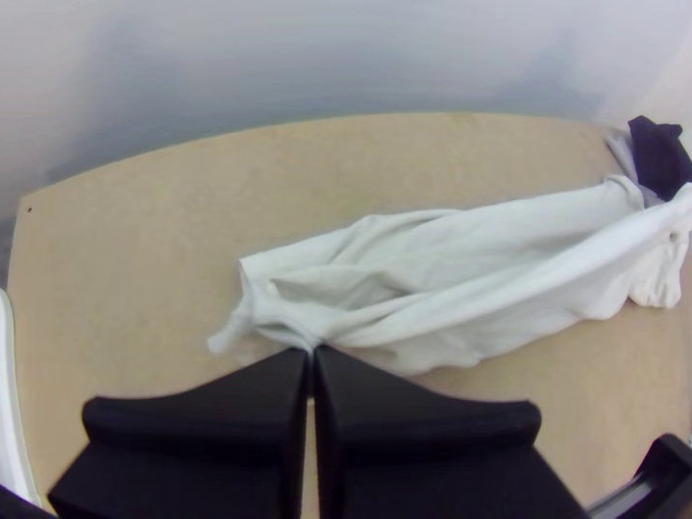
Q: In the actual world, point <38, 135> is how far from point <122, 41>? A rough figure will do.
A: 21 cm.
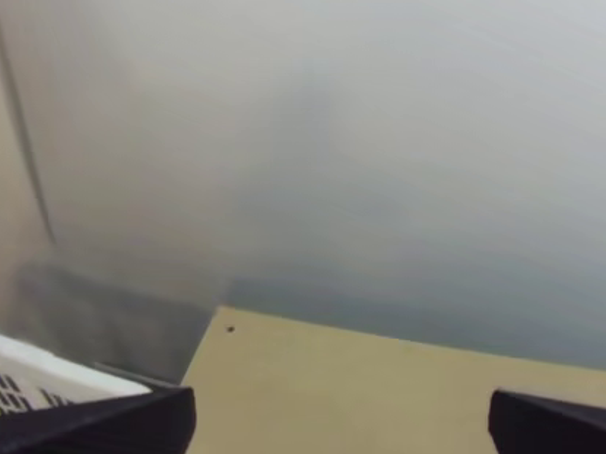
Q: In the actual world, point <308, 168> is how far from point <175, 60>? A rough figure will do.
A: 19 cm.
